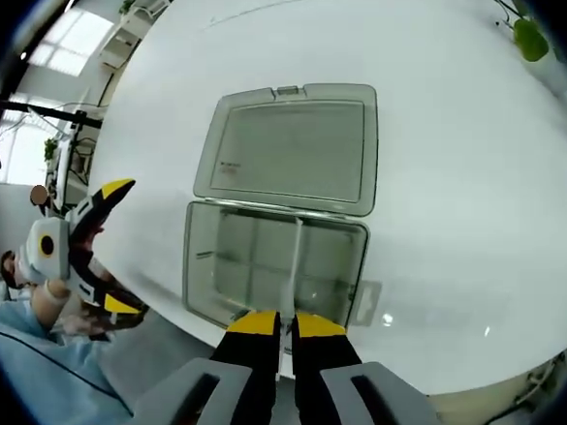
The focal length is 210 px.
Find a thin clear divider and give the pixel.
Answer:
(289, 292)

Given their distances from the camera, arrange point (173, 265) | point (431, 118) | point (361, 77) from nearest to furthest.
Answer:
1. point (431, 118)
2. point (361, 77)
3. point (173, 265)

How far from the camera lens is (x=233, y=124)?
0.20 metres

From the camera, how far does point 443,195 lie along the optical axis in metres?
0.14

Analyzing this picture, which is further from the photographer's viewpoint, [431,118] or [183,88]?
[183,88]

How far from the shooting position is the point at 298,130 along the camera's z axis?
172mm

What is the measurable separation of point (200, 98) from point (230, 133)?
0.429 ft

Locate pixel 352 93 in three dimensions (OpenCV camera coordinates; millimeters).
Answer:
(60, -106, 152)

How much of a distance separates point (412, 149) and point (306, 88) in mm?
113

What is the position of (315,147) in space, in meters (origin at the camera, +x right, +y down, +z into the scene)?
(0.027, -0.055, 0.166)

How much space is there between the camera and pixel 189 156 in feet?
0.83

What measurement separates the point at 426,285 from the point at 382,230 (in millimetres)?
70

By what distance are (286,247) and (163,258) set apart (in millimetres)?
199

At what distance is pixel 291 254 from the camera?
0.19m

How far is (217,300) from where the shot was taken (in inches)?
8.85

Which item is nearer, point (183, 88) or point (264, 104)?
point (264, 104)

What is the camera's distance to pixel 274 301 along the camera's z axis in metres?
0.20

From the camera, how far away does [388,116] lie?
16.7cm
